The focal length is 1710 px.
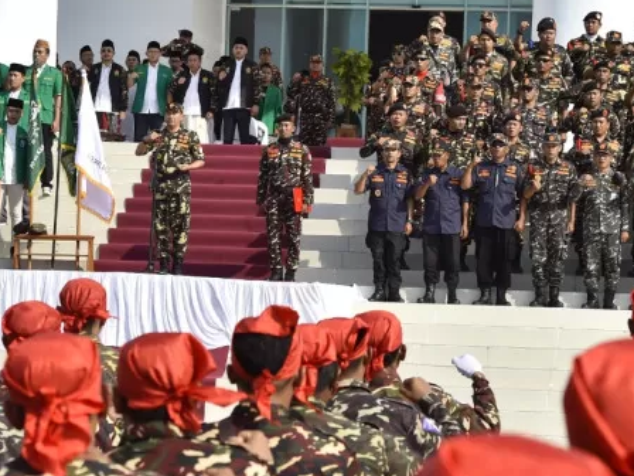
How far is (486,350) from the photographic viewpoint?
15088 millimetres

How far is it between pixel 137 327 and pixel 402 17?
640 inches

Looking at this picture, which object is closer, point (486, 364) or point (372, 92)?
point (486, 364)

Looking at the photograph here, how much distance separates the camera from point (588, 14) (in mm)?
20234

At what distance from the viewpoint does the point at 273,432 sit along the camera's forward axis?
5250mm

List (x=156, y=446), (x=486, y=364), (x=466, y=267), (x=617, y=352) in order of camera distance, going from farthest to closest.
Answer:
(x=466, y=267) > (x=486, y=364) > (x=156, y=446) > (x=617, y=352)

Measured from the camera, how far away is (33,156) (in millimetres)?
18729

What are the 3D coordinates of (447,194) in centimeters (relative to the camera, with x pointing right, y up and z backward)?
(128, 43, -1685)

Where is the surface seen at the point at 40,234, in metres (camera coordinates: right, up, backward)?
(-2.93, 0.04, -17.96)

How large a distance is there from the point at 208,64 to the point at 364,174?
41.4ft

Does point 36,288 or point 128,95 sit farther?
point 128,95

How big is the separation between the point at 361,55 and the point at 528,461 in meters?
26.1

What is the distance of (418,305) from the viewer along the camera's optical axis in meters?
15.9

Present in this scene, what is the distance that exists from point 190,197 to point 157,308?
367 cm

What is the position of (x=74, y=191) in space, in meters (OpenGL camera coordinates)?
(-2.73, 0.52, -19.08)

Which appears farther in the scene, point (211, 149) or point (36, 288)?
point (211, 149)

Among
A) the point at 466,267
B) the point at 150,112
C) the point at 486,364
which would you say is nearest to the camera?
the point at 486,364

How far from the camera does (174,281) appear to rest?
1524 centimetres

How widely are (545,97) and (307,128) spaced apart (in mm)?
5090

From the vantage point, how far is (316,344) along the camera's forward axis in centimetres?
639

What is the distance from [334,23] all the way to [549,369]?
54.0ft

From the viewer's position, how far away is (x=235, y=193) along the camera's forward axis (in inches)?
803

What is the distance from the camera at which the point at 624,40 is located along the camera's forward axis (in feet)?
68.7
